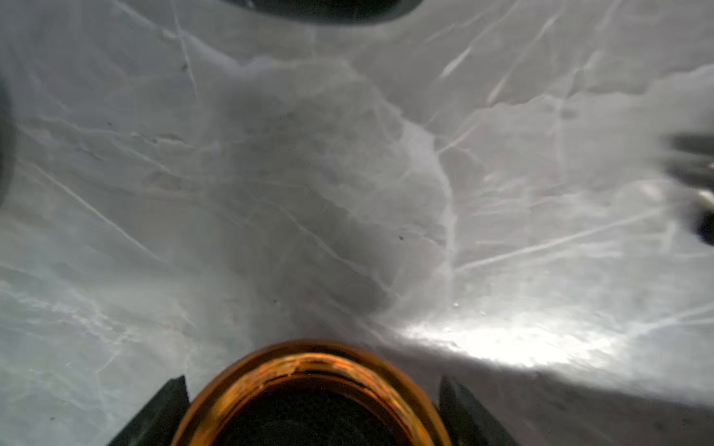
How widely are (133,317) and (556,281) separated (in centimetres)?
16.3

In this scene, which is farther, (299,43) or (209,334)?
(209,334)

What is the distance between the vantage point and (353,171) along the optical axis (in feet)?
0.370

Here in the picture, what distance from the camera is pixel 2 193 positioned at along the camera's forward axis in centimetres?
11.9

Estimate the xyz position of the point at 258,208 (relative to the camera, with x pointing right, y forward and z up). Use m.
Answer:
(-0.037, 0.117, 0.005)

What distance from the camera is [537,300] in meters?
0.120

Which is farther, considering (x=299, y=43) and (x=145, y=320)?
(x=145, y=320)

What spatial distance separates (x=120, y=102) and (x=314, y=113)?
0.240ft

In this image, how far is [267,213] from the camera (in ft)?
0.383

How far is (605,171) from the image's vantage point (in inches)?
4.36

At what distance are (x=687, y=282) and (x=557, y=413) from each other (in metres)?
0.058

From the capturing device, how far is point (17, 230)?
0.400 feet

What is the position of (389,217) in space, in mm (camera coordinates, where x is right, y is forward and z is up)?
(11, 116, 2)

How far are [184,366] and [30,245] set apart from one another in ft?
0.271

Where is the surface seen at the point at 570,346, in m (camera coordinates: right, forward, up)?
(0.073, 0.123, -0.040)

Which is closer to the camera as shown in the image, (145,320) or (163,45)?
(163,45)

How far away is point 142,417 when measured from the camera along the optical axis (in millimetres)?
67

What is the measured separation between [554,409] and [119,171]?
183 mm

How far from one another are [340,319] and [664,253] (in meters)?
0.107

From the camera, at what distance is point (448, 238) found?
0.117 m

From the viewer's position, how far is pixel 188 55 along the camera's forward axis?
106mm
